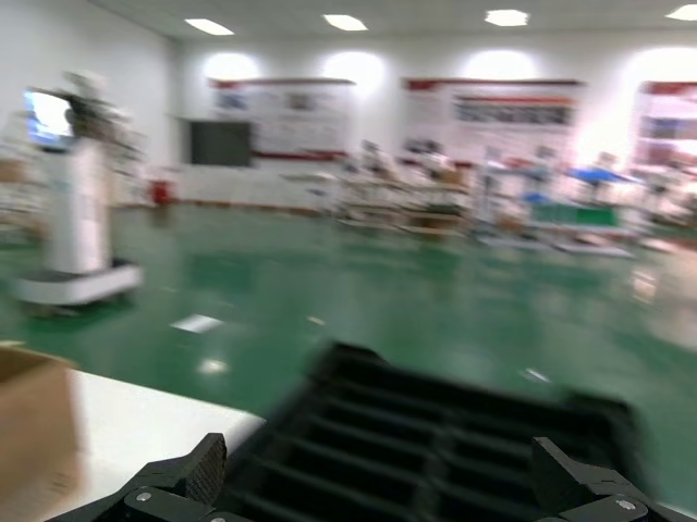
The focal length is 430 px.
[request] Is the surface at [203, 81] farther from the camera than the surface at [361, 489], or is it the other way around?
A) the surface at [361, 489]
B) the surface at [203, 81]
[reply] B)
[request] Quick one: the surface at [2, 236] or the surface at [511, 288], which is farther out from the camera?
A) the surface at [2, 236]
B) the surface at [511, 288]
[reply] A)
[request] Compute the norm of the vector from the surface at [2, 236] to the surface at [361, 489].
A) 602 centimeters
B) 317 centimeters
[reply] A)
